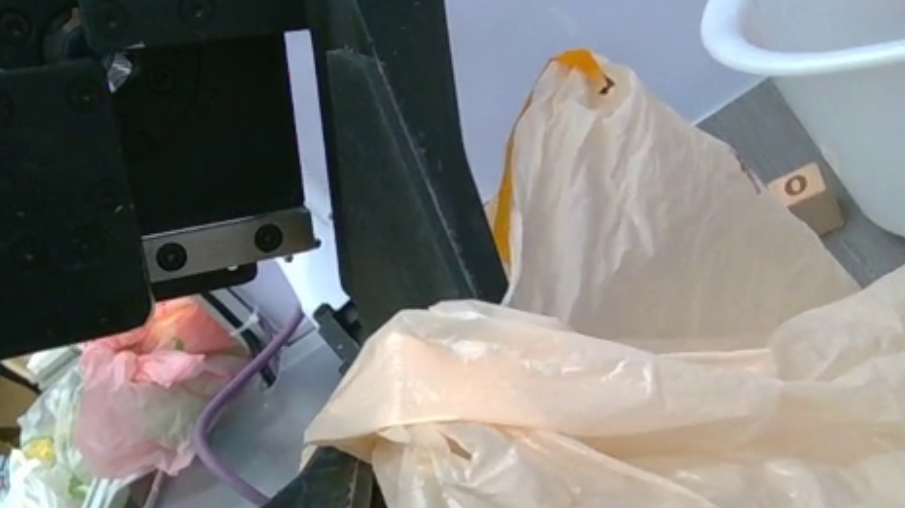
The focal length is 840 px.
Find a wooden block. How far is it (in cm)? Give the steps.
Position in the image: (802, 187)
Opposite edges: (791, 173), (825, 232)
Size in the image = √((825 − 791)² + (232 − 173)²) = 68 px
Real size ≈ 4.0 cm
Depth = focal length × real size / size in the image = 840 × 4.0 / 68 = 49.4 cm
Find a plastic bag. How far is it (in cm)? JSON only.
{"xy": [767, 444], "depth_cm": 11.2}
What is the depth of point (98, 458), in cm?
84.0
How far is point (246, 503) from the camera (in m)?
0.707
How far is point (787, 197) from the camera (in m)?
0.483
